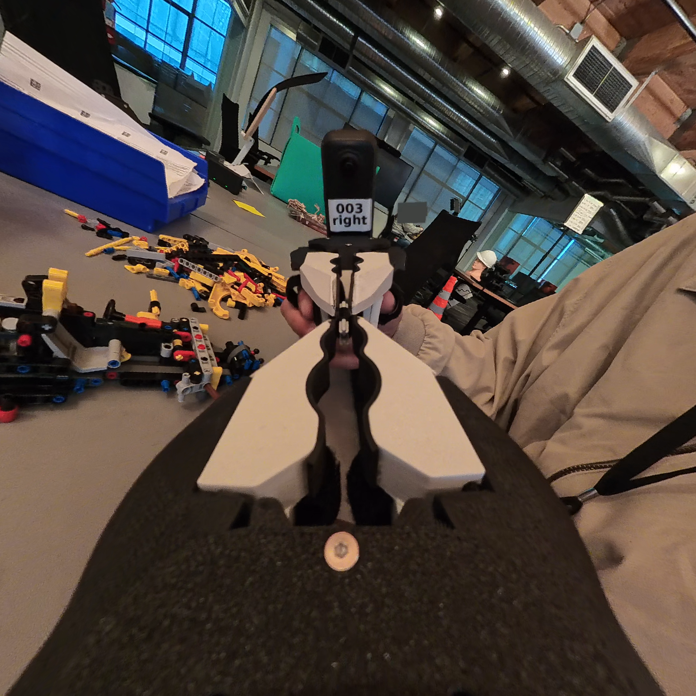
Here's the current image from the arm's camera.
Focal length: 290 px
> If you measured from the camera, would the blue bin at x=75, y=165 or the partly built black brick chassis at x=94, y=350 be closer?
The partly built black brick chassis
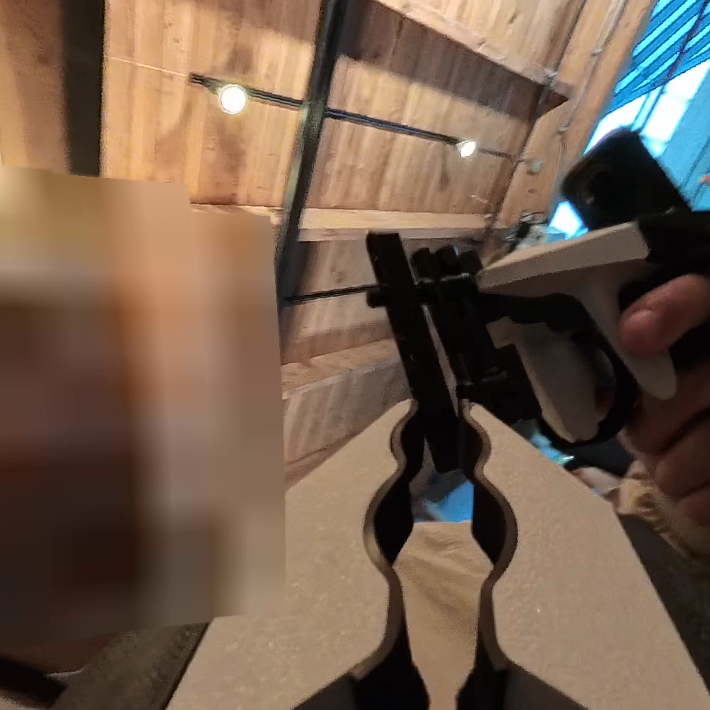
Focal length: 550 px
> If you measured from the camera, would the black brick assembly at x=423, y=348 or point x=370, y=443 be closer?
Point x=370, y=443
